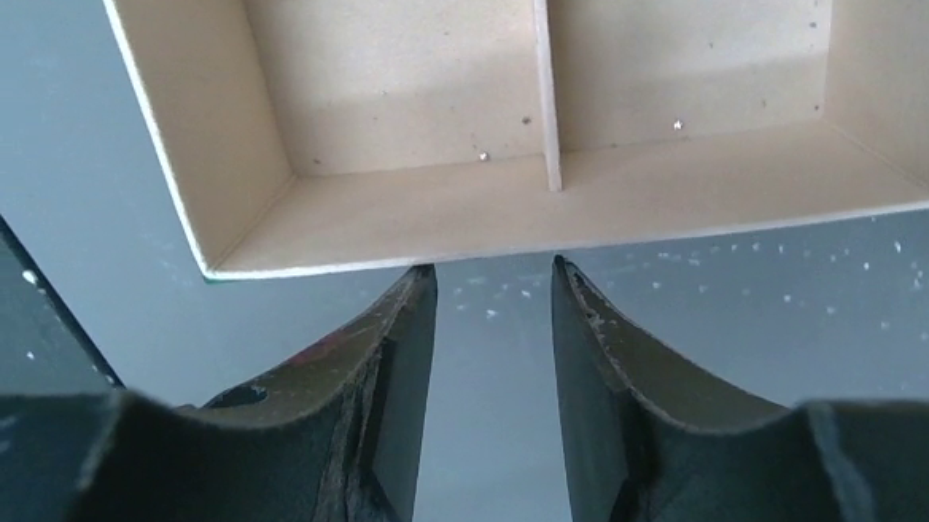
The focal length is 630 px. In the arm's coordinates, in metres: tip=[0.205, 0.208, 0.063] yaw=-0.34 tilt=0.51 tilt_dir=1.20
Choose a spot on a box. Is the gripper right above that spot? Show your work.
Box: at (691, 19)
Spot straight below the gripper: (493, 197)
Error right in the image ≈ 0.056 m
Error up in the image ≈ 0.056 m
Image right, in the arm's axes = (cos(yaw), sin(yaw)) = (cos(-0.34), sin(-0.34)) = (0.943, -0.333)
Image up, in the arm's axes = (-sin(yaw), cos(yaw)) = (0.333, 0.943)
Move = error right × image right + error up × image up = 0.056 × (0.943, -0.333) + 0.056 × (0.333, 0.943) = (0.071, 0.034) m
Target = tip + move = (0.205, 0.208) + (0.071, 0.034) = (0.276, 0.242) m
Length of the move = √(0.071² + 0.034²) = 0.079 m
Lined up (within 0.02 m)? 0.079 ≥ 0.02, so no
